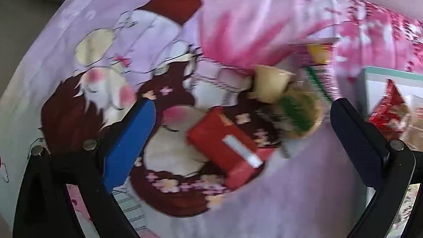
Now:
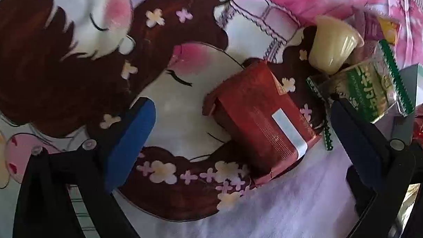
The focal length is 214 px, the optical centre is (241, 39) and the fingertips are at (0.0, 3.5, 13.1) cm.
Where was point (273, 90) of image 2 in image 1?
[221, 124]
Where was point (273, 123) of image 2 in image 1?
[226, 144]
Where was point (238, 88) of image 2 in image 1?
[200, 127]
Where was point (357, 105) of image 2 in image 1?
[294, 121]
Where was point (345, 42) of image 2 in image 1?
[276, 79]
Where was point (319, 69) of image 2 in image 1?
[265, 102]
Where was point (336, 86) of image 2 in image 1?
[275, 111]
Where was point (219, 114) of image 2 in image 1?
[194, 145]
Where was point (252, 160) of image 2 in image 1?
[222, 171]
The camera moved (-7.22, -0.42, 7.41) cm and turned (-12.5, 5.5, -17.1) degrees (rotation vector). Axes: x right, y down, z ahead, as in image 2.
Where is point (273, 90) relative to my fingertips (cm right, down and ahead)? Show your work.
Match in image 1: (221, 124)
Lens distortion: small
With the camera's turn undone = (221, 124) rotated by (12.5, -5.5, 17.1) degrees = (185, 63)
Disparity in x = 185 - 273 = -88 px
Pixels from centre = 185 - 241 = -56 px
Depth = (focal length · move right - pixels from centre · move ahead) / disparity = (214 · (-7.22) - (-56) · 7.41) / (-88) = (-1545.08 - (-414.96)) / (-88) = -1130.12 / (-88) = 12.8 cm
Right of the camera = (x - centre x) · depth / focal length = (273 - 241) · 12.8 / 214 = 1.9 cm
Down from the camera = (y - centre y) · depth / focal length = (90 - 39) · 12.8 / 214 = 3.1 cm
Offset = (right, down, depth) - fingertips = (1.9, 3.1, 12.8) - (0.0, 3.5, 13.1) = (1.9, -0.4, -0.3) cm
If I closed now, would that point be between the fingertips? maybe
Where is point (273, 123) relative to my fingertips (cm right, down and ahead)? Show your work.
Match in image 1: (226, 144)
Lens distortion: too large to triangulate
Estimated depth ≈ 11.7 cm
Right of the camera ≈ 1.9 cm
Down from the camera ≈ 4.9 cm
Offset = (right, down, depth) - fingertips = (1.9, 4.9, 11.7) - (0.0, 3.5, 13.1) = (1.9, 1.4, -1.4) cm
If I closed now, would that point be between the fingertips? yes
